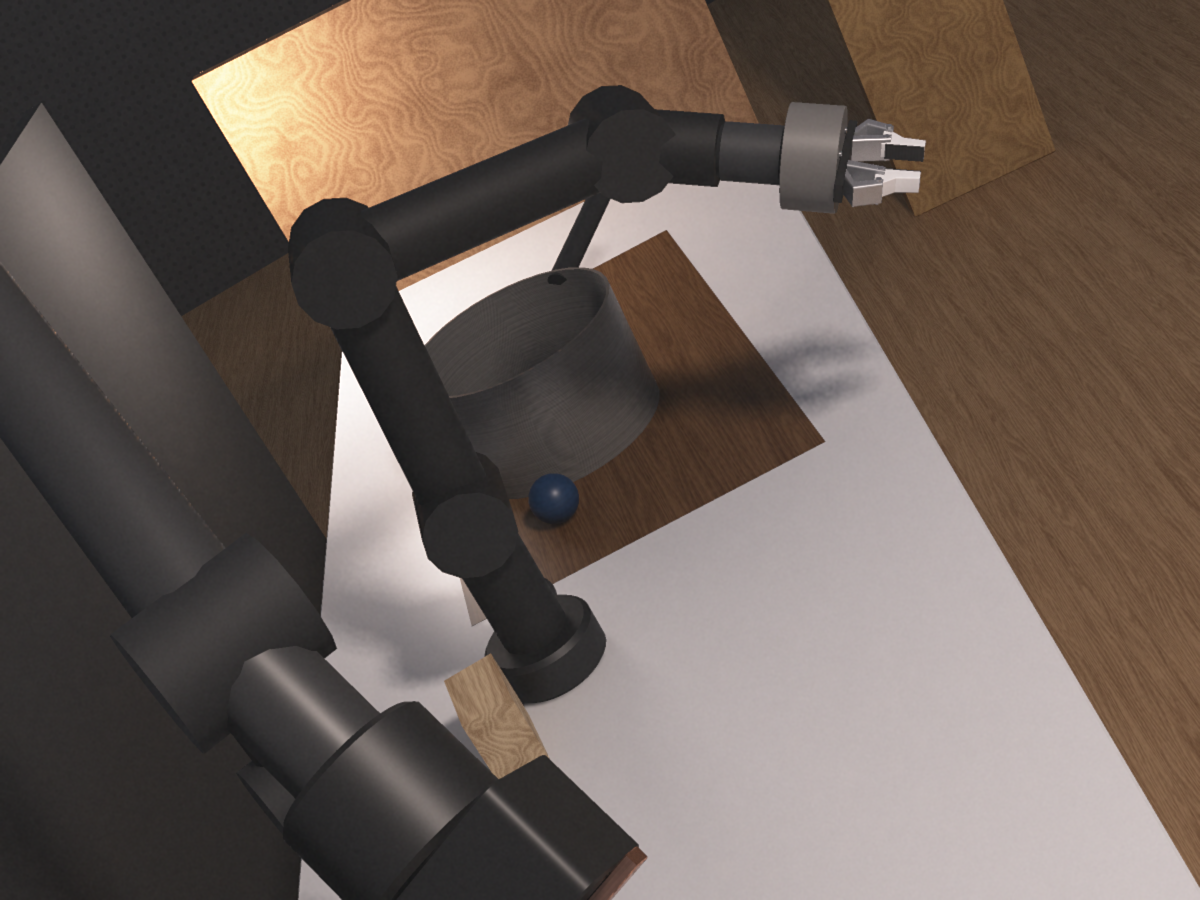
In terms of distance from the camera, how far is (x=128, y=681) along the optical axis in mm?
1517

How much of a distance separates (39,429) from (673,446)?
822 mm

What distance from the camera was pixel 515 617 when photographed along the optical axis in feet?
4.05

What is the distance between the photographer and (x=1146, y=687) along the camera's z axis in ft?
6.32

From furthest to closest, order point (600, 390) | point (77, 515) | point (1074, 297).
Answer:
point (1074, 297) → point (600, 390) → point (77, 515)

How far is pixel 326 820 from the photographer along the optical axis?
2.042 feet

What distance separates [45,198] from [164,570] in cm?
128.1

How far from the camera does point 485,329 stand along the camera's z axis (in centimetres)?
163.3

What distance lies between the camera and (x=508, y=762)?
3.894 feet

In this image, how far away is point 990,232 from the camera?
2.96 m

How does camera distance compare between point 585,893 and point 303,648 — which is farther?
point 303,648

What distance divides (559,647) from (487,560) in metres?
0.09

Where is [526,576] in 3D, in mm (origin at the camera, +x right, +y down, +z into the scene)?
(-52, 90, 1230)

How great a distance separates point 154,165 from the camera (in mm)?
4419

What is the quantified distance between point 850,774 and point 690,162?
427 mm

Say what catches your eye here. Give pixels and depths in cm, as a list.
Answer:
- pot (562, 392): 146.6 cm

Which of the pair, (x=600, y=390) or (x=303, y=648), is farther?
(x=600, y=390)

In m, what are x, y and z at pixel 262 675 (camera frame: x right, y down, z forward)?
(-0.127, 0.085, 0.648)
